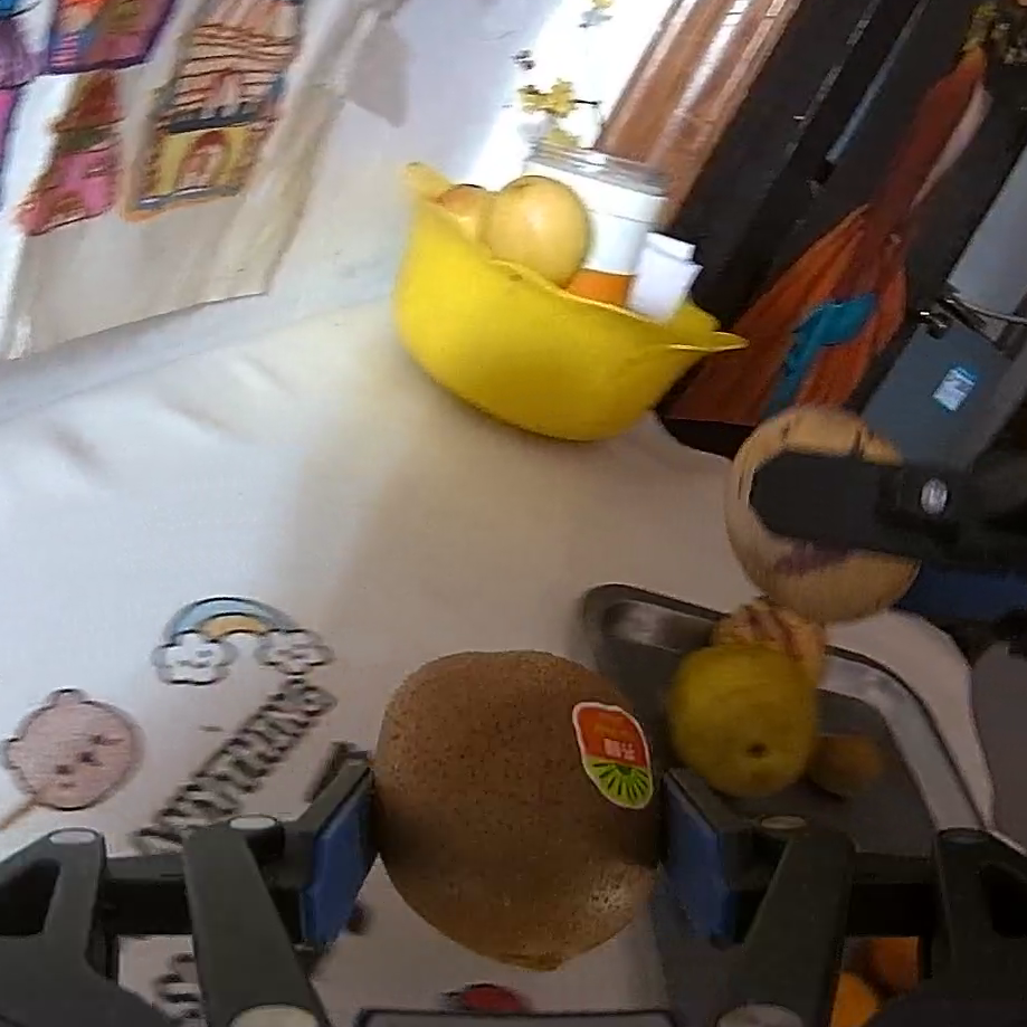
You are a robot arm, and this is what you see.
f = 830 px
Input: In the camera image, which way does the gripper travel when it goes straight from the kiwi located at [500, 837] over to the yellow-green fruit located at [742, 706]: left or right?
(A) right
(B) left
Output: A
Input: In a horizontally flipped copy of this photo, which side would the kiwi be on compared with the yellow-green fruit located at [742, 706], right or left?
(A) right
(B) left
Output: A
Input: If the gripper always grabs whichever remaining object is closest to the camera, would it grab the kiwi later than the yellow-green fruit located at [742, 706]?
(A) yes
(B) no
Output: B
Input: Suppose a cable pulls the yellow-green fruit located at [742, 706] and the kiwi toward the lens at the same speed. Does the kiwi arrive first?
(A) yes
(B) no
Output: A
